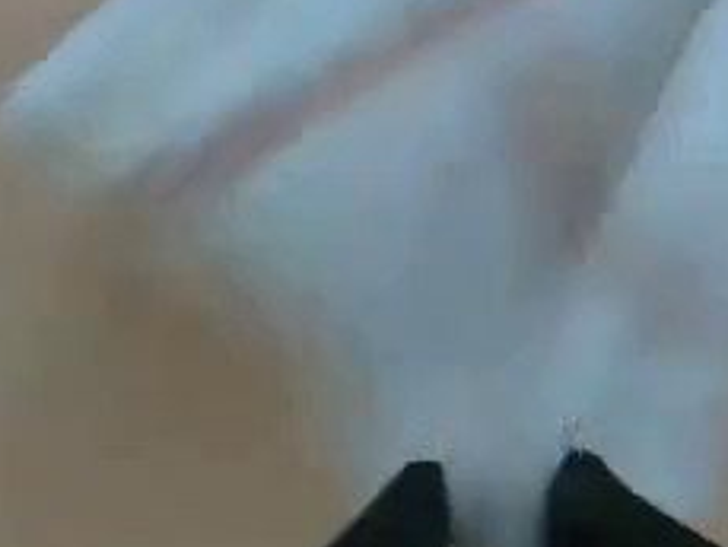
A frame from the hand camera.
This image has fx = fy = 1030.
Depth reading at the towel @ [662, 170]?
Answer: ~0.149m
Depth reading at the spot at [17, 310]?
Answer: ~0.137m
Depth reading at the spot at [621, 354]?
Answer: ~0.145m
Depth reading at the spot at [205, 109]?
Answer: ~0.141m
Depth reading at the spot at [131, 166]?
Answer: ~0.140m
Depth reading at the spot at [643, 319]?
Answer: ~0.146m
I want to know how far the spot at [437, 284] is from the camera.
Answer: ~0.143m
